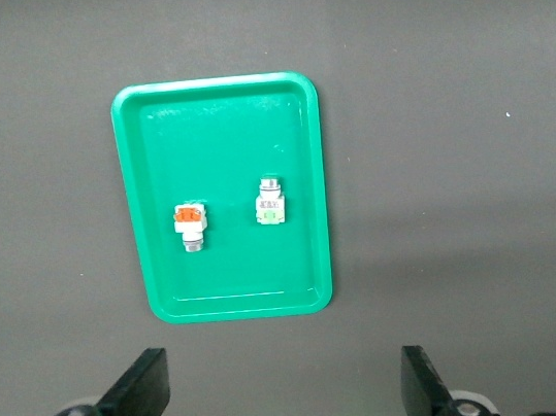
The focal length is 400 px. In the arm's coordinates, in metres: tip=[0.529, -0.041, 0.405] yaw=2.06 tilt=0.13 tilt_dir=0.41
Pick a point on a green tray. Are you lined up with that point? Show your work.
Green tray: pixel (199, 141)
Where the gripper would land: (306, 205)
Offset right in the image ≈ -0.143 m
Offset up in the image ≈ 0.091 m
Image right, in the arm's axes = (cos(yaw), sin(yaw)) = (cos(2.06), sin(2.06)) = (-0.470, 0.883)
Image up, in the arm's axes = (-sin(yaw), cos(yaw)) = (-0.883, -0.470)
Move = offset right * image right + offset up * image up = -0.143 * (-0.470, 0.883) + 0.091 * (-0.883, -0.470) = (-0.013, -0.169) m
Goal = tip + move = (0.529, -0.041) + (-0.013, -0.169) = (0.516, -0.210) m
Length of the move = sqrt((-0.013)^2 + (-0.169)^2) = 0.169 m
Lined up (within 0.02 m)? 0.169 >= 0.02, so no
